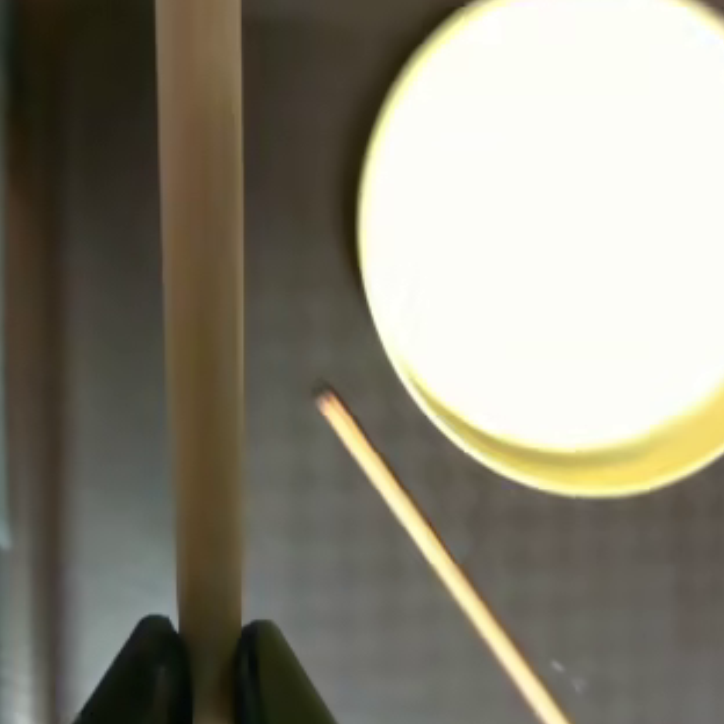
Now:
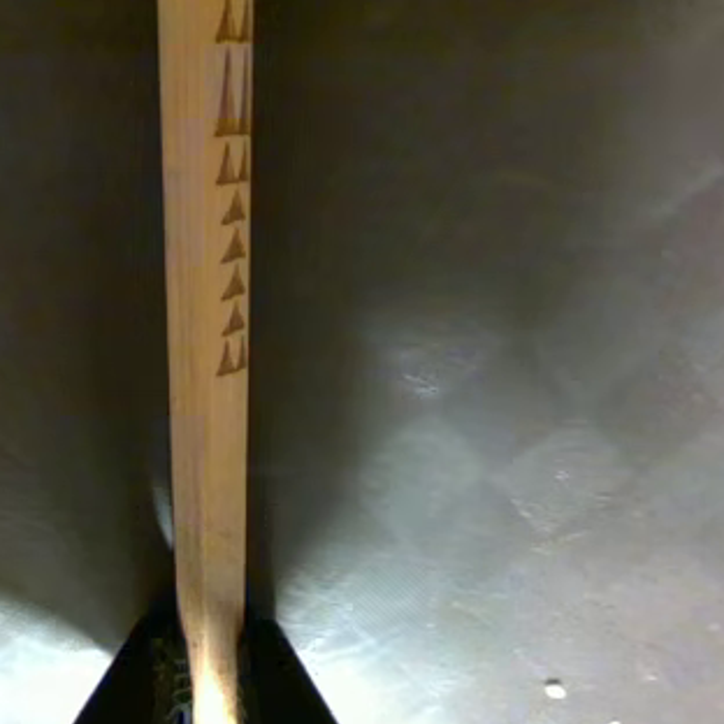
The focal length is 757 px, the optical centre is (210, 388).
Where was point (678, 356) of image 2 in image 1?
[559, 543]
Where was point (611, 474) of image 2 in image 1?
[550, 582]
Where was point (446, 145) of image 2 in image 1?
[489, 493]
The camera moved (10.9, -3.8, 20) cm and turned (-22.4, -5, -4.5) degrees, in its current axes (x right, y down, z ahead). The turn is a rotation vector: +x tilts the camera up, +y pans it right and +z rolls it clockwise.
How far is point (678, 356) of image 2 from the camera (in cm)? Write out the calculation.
In image 1: (559, 543)
Lens distortion: small
Without the rotation = (559, 543) rotated by (22.4, 5, 4.5) degrees = (637, 274)
Disparity in y = 274 - 356 = -82 px
Pixels from centre = 274 - 388 = -114 px
Depth = (focal length × move down - pixels from centre × move ahead) / disparity = (757 × (-3.8) - (-114) × 20) / (-82) = (-2876.6 - (-2280)) / (-82) = -596.6 / (-82) = 7.3 cm
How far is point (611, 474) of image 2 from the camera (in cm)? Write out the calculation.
In image 1: (550, 582)
Lens distortion: small
Without the rotation = (550, 582) rotated by (22.4, 5, 4.5) degrees = (617, 312)
Disparity in y = 312 - 474 = -162 px
Pixels from centre = 312 - 388 = -76 px
Depth = (focal length × move down - pixels from centre × move ahead) / disparity = (757 × (-3.8) - (-76) × 20) / (-162) = (-2876.6 - (-1520)) / (-162) = -1356.6 / (-162) = 8.4 cm
